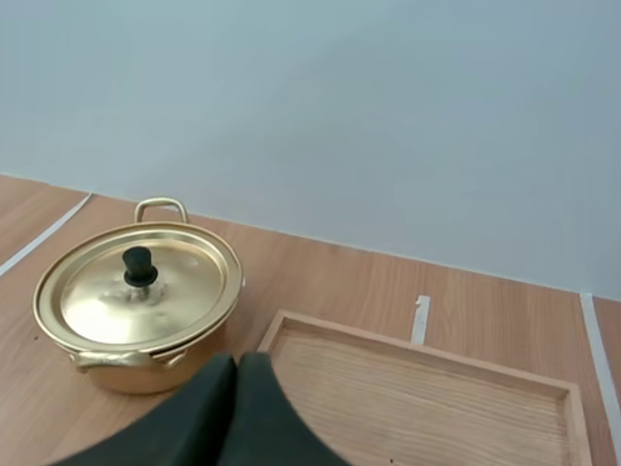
Need depth of the spot at pixel (332, 221) from the camera.
567 mm
I'm trying to tell which is farther from the camera, the spot at pixel (214, 279) or the spot at pixel (446, 176).
The spot at pixel (446, 176)
How far is the spot at pixel (490, 80) from the spot at pixel (214, 279)?
296 mm
